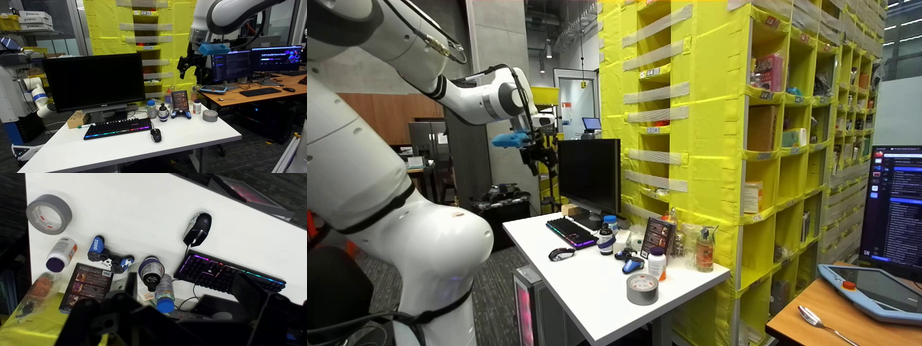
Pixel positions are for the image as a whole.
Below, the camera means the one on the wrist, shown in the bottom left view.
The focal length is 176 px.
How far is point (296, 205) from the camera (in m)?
1.41
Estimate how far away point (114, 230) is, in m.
0.56
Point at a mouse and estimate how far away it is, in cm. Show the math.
Location: (204, 225)
Edges: (190, 245), (205, 213)
Size in the image = √((205 − 190)² + (245 − 213)²) = 35 px
True size ≈ 11.2 cm
Distance from the camera = focal length × true size / size in the image = 176 × 11.2 / 35 = 56.3 cm
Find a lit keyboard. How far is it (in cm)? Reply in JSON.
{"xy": [211, 271], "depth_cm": 65.2}
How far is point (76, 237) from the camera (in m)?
0.57
